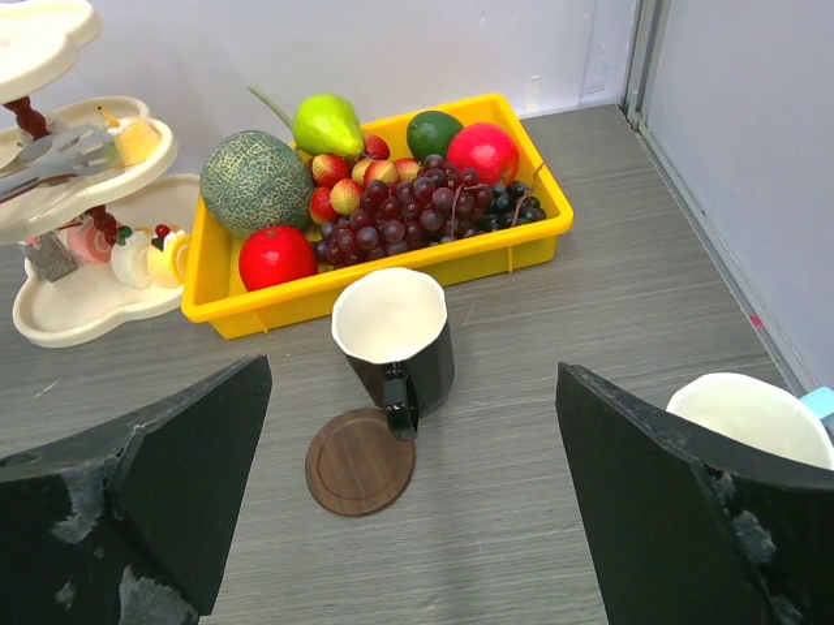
To grab the white mug located at (739, 406), should the operator jog the gripper to the left or right, as seen in the camera image?
(a) right
(b) left
(a)
To tow the black mug located at (392, 332) farther from the white mug located at (739, 406), which way should the robot drag it, right or left?
(a) left
(b) right
(a)
